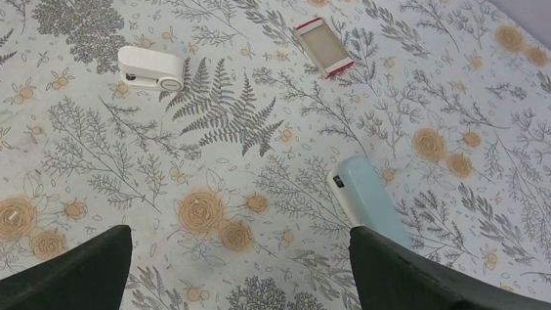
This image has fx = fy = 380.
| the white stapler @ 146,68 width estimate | 4.0 cm. |
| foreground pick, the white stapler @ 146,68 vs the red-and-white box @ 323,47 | The white stapler. |
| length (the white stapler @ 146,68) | 6.2 cm. |
